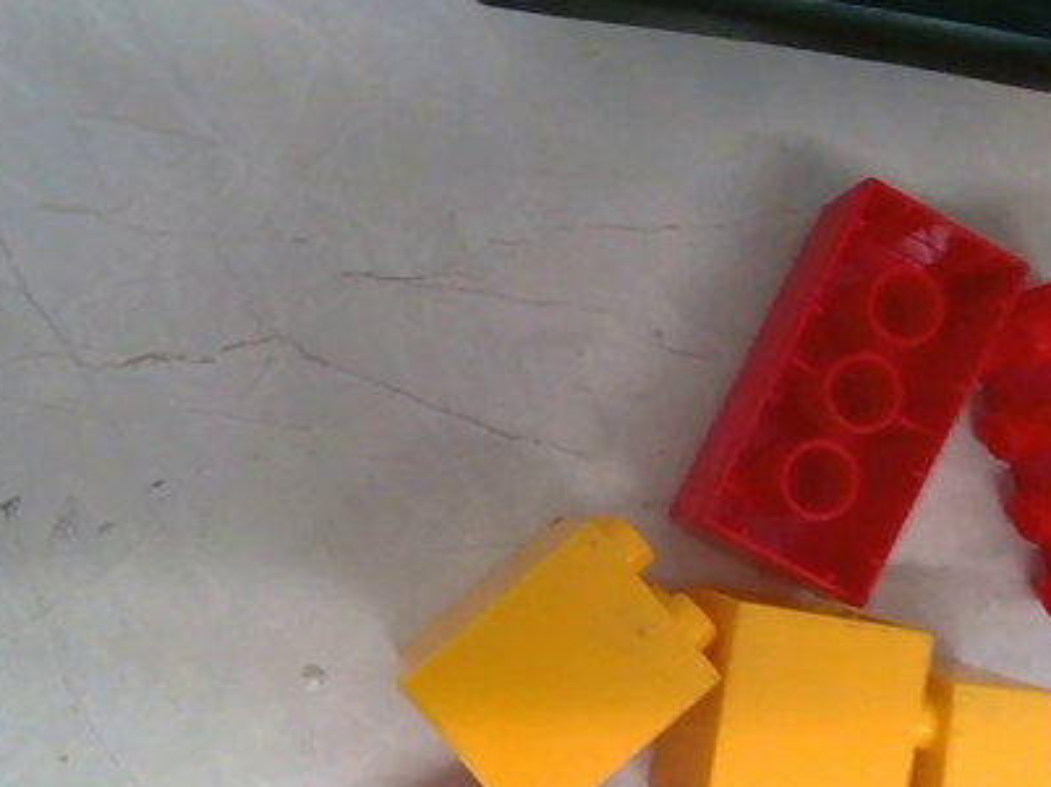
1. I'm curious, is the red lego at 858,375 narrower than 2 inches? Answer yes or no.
Yes.
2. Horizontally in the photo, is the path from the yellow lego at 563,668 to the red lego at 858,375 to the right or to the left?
Right.
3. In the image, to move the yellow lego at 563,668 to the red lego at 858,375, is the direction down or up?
Up.
